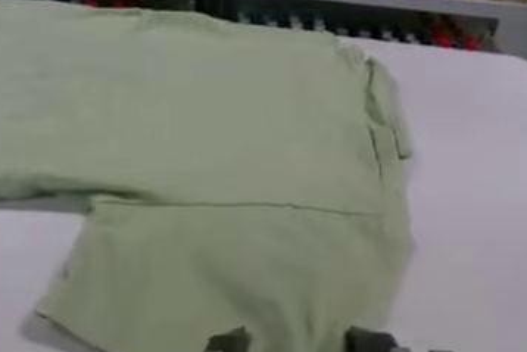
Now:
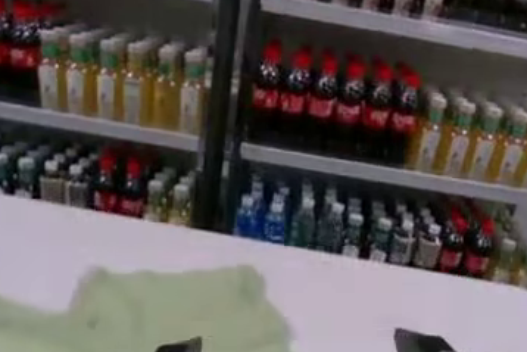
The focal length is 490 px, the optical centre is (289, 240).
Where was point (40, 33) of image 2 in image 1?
out of view
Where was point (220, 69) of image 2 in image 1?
out of view
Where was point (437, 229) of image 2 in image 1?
hidden
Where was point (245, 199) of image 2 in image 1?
hidden
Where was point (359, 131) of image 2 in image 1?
out of view
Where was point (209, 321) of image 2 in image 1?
[266, 79]
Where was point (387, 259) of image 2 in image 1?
hidden
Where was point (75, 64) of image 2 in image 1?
out of view
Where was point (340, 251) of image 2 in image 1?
hidden
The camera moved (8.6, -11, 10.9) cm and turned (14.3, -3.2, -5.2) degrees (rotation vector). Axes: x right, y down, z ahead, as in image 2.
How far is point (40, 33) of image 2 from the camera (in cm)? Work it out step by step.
Same point in image 1: out of view, so can't triangulate
Depth by eye ~ 120.1 cm
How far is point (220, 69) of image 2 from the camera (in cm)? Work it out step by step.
Same point in image 1: out of view, so can't triangulate
Depth by eye ~ 110.5 cm
